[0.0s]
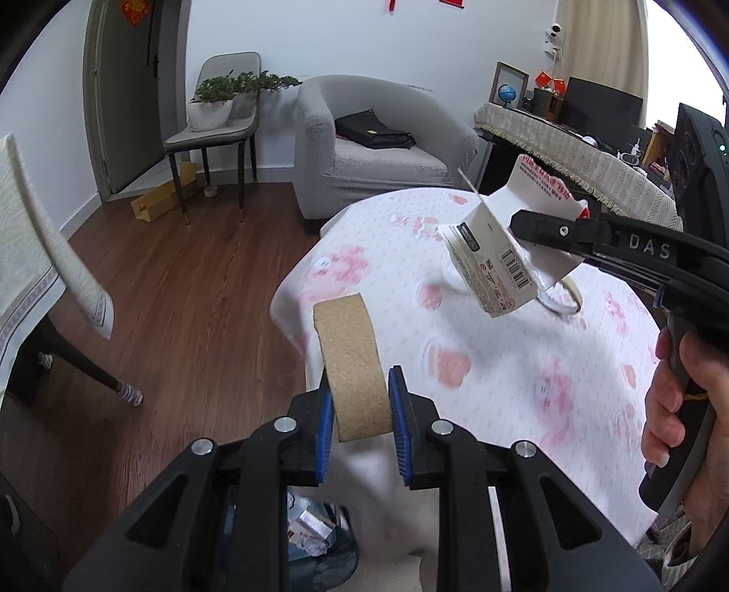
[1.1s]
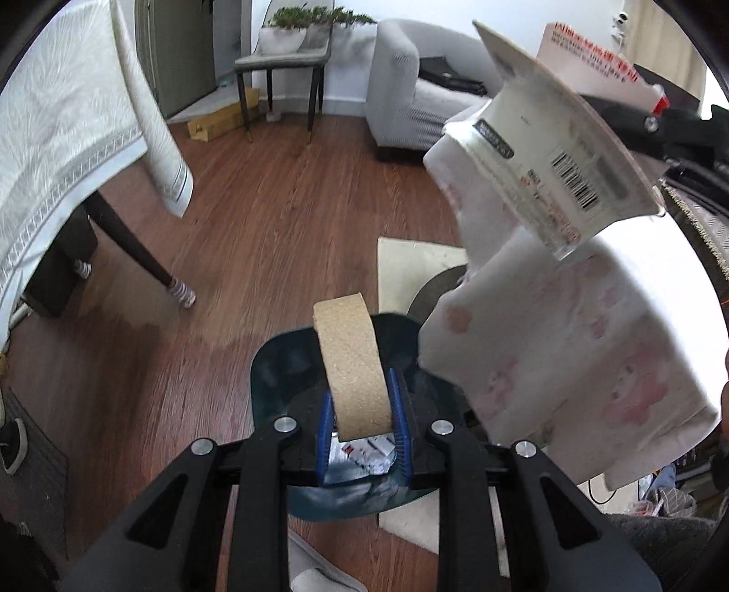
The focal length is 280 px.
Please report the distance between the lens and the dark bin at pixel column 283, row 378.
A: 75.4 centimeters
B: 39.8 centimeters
B
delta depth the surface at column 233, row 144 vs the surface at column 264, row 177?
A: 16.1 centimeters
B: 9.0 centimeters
A
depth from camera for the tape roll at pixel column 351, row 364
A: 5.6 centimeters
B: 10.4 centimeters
B
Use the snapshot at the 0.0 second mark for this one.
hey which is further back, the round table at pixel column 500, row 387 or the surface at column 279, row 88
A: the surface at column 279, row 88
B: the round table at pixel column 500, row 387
A
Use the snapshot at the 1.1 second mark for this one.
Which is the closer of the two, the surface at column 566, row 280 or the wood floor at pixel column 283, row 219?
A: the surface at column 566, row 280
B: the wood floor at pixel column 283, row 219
A
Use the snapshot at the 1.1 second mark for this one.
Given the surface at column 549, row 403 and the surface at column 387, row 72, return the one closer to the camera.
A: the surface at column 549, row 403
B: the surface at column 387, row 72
A
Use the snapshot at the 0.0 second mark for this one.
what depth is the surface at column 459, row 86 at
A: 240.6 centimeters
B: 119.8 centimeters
B
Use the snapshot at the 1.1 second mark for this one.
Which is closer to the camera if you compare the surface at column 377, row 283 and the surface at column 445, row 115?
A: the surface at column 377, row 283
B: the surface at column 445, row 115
A
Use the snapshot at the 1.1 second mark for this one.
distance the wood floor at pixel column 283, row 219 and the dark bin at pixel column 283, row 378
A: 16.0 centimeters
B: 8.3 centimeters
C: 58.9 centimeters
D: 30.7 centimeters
C
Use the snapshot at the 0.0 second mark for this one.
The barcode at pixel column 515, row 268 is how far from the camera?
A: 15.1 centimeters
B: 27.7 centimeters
A
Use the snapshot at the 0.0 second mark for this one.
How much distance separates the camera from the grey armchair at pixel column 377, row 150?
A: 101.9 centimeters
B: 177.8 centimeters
A
